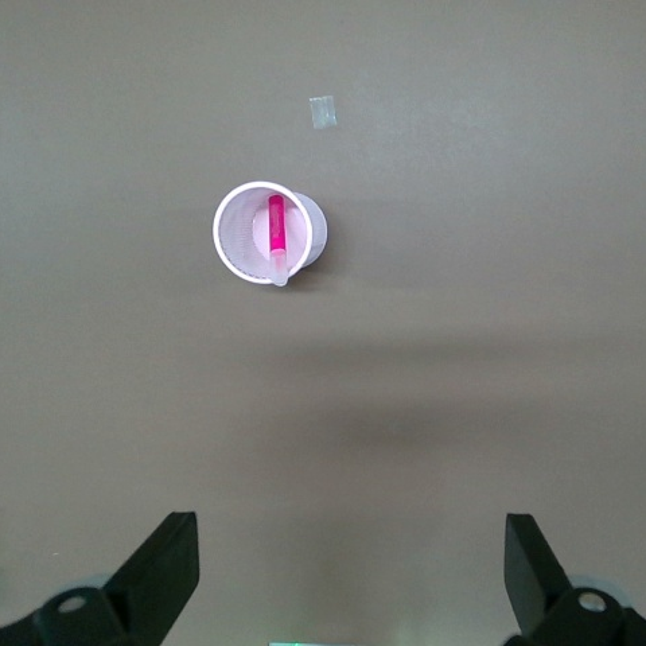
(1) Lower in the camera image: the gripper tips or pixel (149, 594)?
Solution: In the camera image, pixel (149, 594) appears lower than the gripper tips.
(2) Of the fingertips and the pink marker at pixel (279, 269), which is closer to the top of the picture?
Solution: The pink marker at pixel (279, 269) is closer to the top edge than the fingertips.
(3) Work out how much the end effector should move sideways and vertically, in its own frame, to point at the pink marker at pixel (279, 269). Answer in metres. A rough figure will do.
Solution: Go 0.09 m left and 0.09 m up.
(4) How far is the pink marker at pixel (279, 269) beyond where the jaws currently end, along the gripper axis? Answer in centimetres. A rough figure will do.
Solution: 31 cm along the approach axis.
